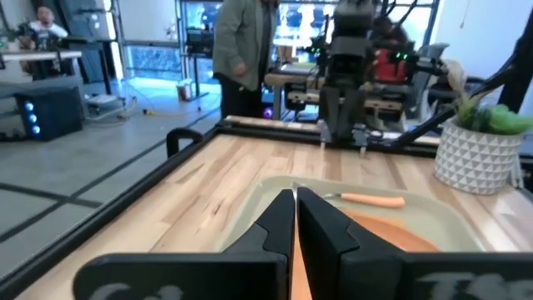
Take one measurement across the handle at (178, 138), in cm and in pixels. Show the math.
Actual span: about 9.0 cm
Endpoints: (167, 145), (196, 130)
Span in pixels = sqrt((196 - 167)^2 + (145 - 130)^2) = 33 px
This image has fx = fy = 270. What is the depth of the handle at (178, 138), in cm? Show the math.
Depth = focal length * actual span / span in pixels = 270 * 9.0 / 33 = 73.6 cm
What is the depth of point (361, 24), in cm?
40.9
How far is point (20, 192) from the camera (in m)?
1.992
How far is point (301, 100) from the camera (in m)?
0.450
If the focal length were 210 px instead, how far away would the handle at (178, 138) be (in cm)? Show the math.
Depth = focal length * actual span / span in pixels = 210 * 9.0 / 33 = 57.3 cm
